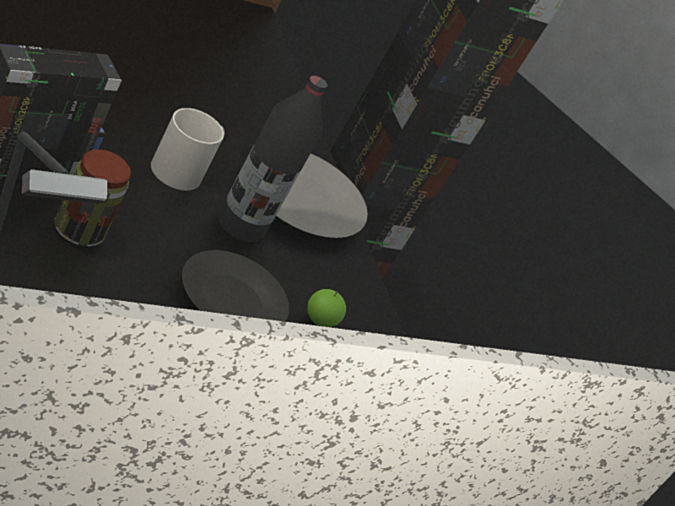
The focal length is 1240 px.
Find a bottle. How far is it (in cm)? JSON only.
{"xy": [274, 164], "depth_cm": 199.7}
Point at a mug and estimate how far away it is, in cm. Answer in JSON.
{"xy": [185, 153], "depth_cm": 207.1}
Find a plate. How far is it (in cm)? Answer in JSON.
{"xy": [234, 286], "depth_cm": 198.9}
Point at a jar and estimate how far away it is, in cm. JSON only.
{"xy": [91, 217], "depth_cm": 186.1}
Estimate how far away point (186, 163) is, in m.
2.084
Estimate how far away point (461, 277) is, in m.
3.972
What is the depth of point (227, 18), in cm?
263.3
